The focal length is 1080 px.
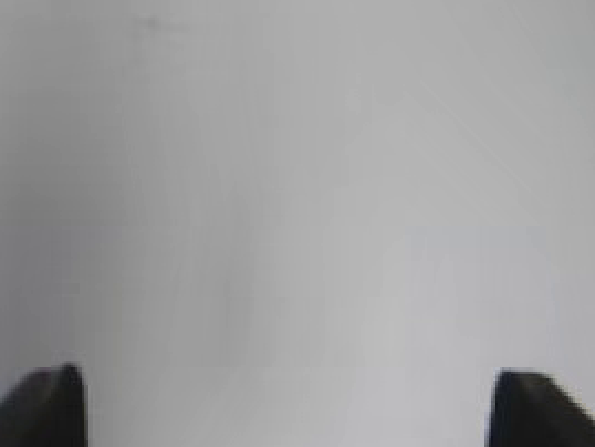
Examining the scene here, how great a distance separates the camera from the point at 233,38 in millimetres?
366

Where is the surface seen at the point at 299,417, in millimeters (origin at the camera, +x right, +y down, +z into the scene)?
(1, 64, 366)

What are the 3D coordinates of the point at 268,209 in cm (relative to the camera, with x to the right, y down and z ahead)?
(-1.0, -0.5, 36.5)

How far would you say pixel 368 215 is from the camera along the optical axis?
0.365 meters

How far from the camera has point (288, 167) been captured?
1.197ft

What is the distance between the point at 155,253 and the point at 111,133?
43 mm

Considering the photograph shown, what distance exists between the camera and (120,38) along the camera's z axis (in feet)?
1.204

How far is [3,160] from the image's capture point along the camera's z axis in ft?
1.203

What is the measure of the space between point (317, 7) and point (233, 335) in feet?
0.375

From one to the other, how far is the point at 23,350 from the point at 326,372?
0.334 feet

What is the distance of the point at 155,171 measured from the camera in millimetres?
366

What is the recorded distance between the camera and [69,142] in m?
0.367

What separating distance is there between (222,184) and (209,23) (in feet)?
0.182

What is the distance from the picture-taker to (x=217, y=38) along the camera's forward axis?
1.201ft

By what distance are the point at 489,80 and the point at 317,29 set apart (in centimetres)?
6.1

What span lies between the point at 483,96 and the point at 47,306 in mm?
163

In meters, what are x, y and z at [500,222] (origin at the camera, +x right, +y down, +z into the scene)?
(0.068, -0.001, 0.365)

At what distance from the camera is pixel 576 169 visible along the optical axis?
364mm
